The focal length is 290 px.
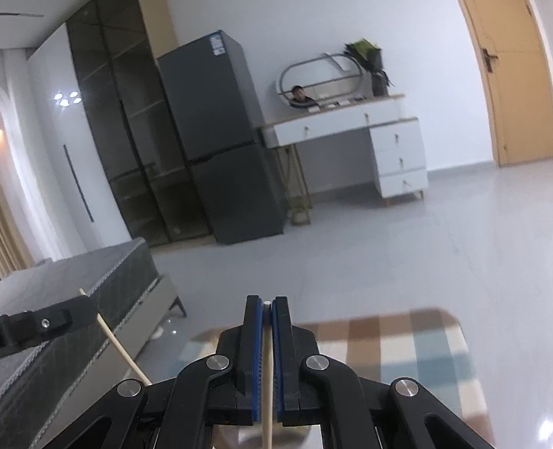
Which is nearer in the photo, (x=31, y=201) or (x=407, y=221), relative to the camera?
(x=407, y=221)

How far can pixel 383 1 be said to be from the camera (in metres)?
1.603

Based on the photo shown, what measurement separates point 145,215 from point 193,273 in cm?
75.8

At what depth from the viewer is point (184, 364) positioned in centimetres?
54.4

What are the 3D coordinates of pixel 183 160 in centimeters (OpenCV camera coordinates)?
(-65.1, -44.7, 191.1)

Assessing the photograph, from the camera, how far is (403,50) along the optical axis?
5.736 feet

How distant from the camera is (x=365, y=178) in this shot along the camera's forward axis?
2.239 metres

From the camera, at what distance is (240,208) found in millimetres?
1903

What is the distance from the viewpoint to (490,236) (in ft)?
3.889

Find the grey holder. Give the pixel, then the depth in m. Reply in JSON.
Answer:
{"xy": [283, 443], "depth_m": 0.247}

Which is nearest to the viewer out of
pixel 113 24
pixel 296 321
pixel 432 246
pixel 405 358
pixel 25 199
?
pixel 405 358

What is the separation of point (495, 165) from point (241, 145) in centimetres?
214.4

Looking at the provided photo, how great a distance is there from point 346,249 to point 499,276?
81.9 cm

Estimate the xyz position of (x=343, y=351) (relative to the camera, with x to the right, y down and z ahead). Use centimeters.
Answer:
(12.3, 22.9, 47.7)

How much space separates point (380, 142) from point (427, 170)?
741mm

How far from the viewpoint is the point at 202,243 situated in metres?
2.148

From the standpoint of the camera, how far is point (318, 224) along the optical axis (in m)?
1.931

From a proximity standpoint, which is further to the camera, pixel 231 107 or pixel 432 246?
pixel 231 107
